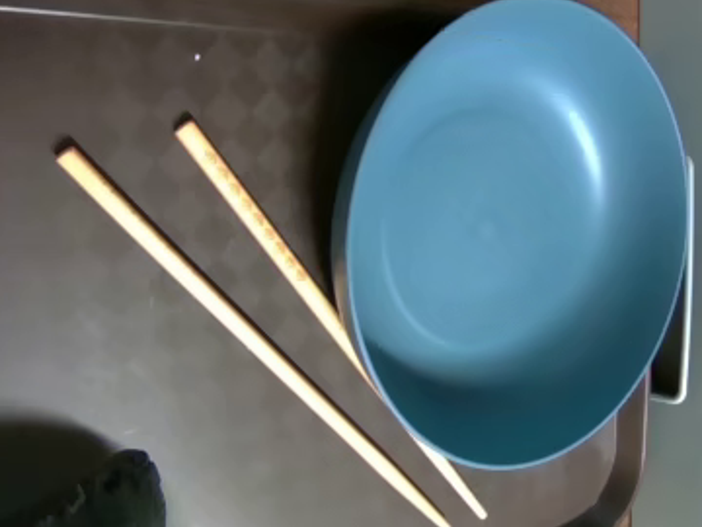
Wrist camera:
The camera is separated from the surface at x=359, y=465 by 11.4in.
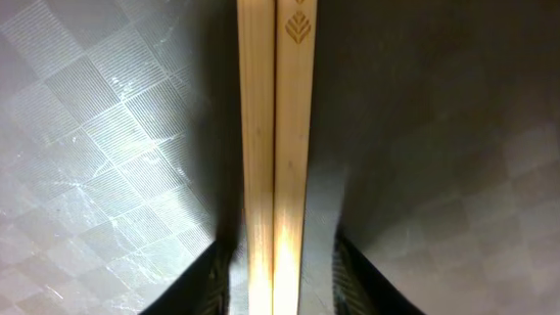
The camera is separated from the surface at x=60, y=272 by 3.9in.
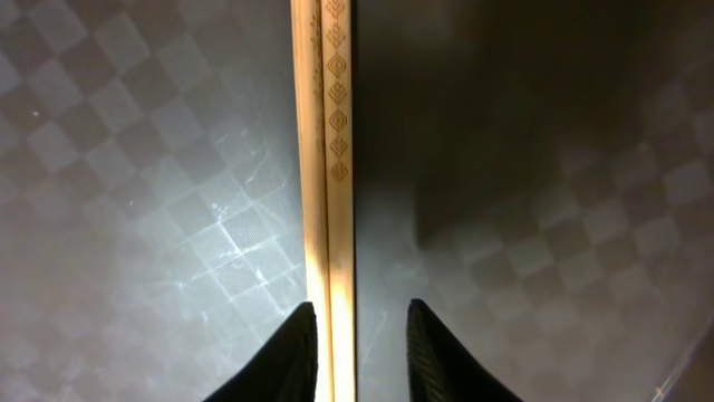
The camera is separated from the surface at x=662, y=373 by 5.0in.
